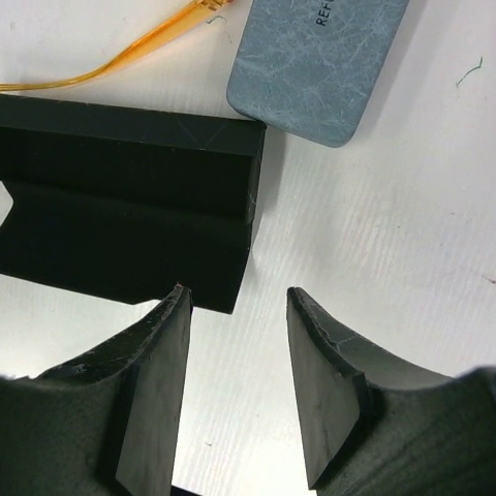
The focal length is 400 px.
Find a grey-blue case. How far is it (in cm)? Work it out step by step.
Location: (311, 56)
Endpoints: (245, 29), (377, 76)
Size in the image = sqrt((377 - 245)^2 + (76 - 29)^2) = 140 px
True size: about 6.3 cm
Distance = focal length * true size / size in the image = 400 * 6.3 / 140 = 18.0 cm
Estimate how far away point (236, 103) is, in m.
0.19
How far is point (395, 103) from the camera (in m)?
0.21
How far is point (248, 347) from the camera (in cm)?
25.5
